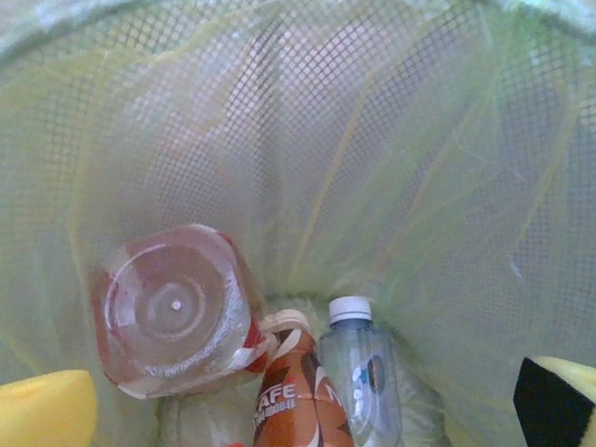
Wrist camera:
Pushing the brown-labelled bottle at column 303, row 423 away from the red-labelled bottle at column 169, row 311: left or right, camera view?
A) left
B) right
B
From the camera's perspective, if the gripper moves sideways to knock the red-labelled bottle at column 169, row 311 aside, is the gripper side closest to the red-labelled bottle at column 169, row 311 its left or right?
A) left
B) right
A
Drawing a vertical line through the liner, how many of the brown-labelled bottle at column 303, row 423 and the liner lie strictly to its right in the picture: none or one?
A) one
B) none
B
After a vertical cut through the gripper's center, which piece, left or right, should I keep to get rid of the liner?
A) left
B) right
A
